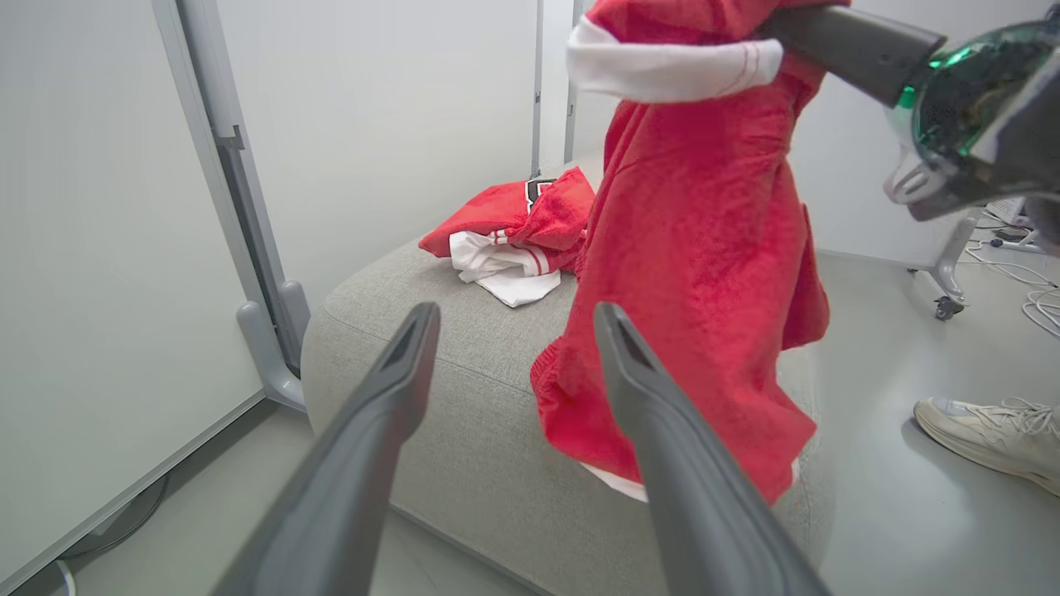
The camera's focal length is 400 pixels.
Width of the garment at pixel 513,234 please. Use meters. Answer in JSON.
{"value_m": 0.169}
For this image, determine the depth of the garment at pixel 513,234. Use meters. Answer in JSON.
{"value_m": 0.412}
I'd like the distance from the camera to the black caster at pixel 947,309. Use meters. Answer in JSON.
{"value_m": 1.011}
